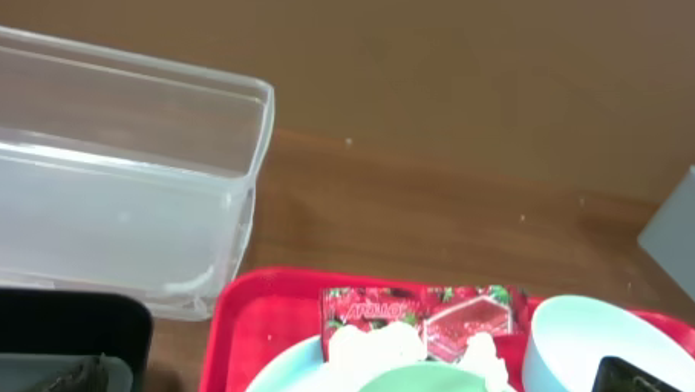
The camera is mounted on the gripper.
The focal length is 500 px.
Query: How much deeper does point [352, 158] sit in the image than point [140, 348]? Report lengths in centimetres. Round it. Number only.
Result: 32
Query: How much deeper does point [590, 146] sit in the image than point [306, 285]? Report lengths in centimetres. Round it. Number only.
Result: 27
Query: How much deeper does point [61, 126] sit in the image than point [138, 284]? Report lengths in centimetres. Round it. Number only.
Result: 13
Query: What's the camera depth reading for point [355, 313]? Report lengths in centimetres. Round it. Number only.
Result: 31
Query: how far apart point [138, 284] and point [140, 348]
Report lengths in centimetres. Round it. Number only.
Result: 6
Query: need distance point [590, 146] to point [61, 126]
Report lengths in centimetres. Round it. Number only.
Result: 60
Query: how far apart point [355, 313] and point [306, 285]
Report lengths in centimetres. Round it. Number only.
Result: 6
